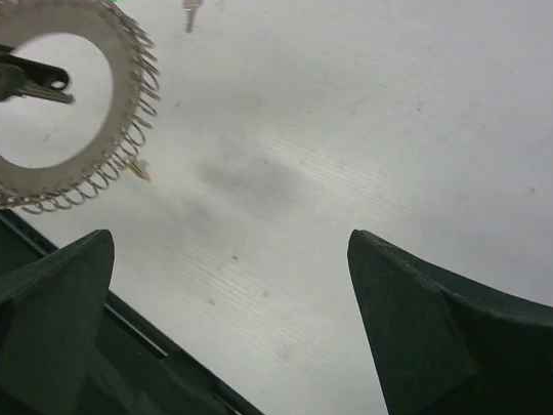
Measured along the approach axis, the fingertips are short of the small silver key at 193,1 by 40.4 centimeters.
Relative to the jaws, the side-to-side position of the small silver key at 193,1 is 5.1 centimeters left.
